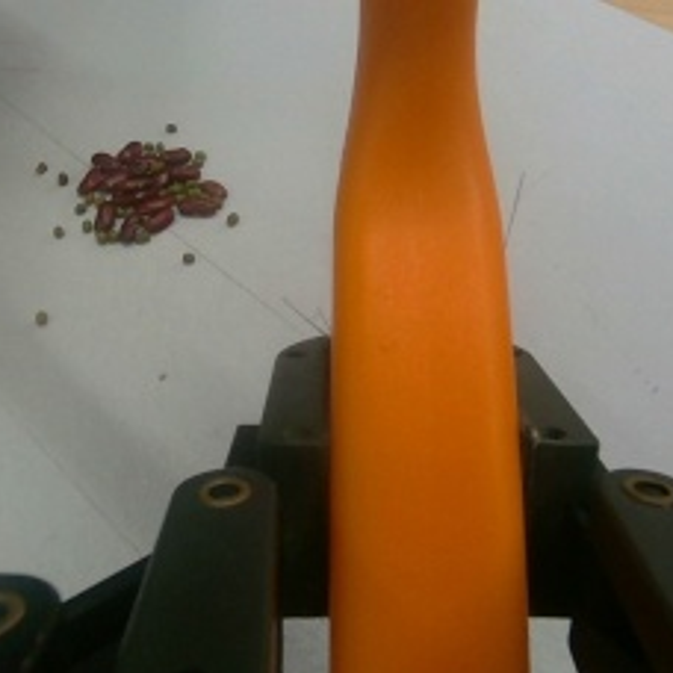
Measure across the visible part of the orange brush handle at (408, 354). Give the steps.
Real size ≈ 2.3 cm
Endpoints: (332, 354), (512, 354)
Apparent size = 512 - 332 = 180 px
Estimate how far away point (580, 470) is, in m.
0.078
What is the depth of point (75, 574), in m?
0.189
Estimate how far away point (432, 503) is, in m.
0.073
